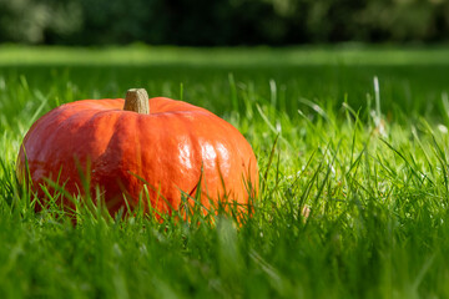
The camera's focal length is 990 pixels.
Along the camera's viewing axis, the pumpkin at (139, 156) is 89.0 centimetres out.
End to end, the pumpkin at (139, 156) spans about 21.5 centimetres.
